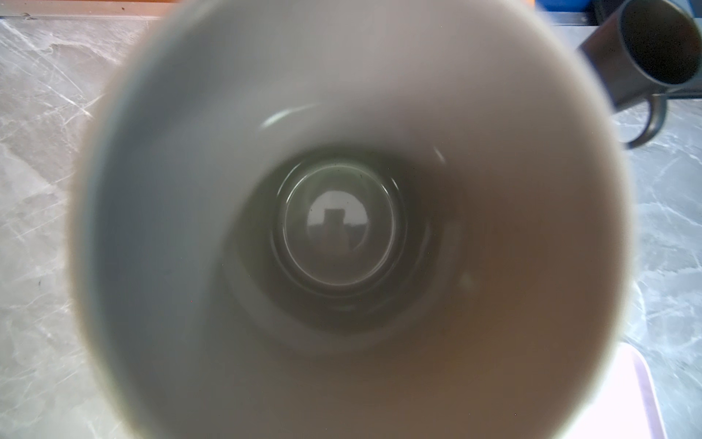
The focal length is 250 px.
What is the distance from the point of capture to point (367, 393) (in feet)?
0.32

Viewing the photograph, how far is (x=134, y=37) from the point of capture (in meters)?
0.29

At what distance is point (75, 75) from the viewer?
27.9cm

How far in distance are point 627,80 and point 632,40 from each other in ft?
0.25

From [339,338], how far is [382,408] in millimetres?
42

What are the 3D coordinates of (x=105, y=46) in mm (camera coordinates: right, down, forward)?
(-277, -185, 288)

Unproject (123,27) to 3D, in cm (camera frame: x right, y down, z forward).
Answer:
(-26.1, -21.0, 29.4)

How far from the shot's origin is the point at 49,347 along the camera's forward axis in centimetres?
23.5

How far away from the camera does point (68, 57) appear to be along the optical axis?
28.2 cm

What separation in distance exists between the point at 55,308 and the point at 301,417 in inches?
12.20

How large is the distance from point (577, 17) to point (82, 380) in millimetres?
742

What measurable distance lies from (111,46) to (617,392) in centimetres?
68.1

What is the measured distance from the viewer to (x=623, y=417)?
10.50 inches

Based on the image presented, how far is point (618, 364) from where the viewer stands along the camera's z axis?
0.903 feet

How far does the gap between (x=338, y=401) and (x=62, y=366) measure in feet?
1.06

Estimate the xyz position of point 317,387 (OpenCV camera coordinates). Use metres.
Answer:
(-0.010, 0.063, 0.097)

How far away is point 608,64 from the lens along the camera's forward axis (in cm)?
22.8

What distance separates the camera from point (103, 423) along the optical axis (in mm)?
229
